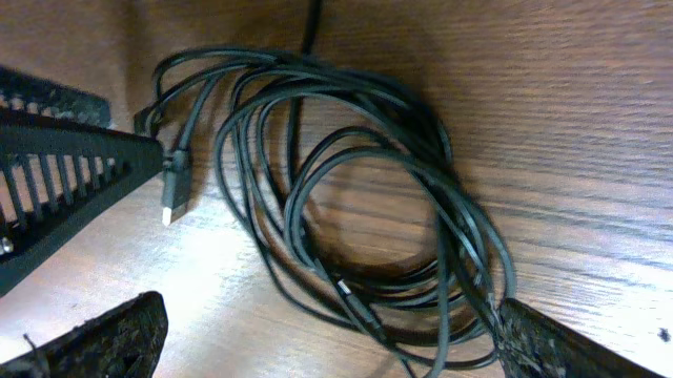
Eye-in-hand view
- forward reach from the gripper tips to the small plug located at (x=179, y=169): 9.3 centimetres
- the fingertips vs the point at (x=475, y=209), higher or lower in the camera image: lower
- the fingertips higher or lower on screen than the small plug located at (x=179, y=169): lower
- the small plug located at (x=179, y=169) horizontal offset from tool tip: left: 8.1 centimetres
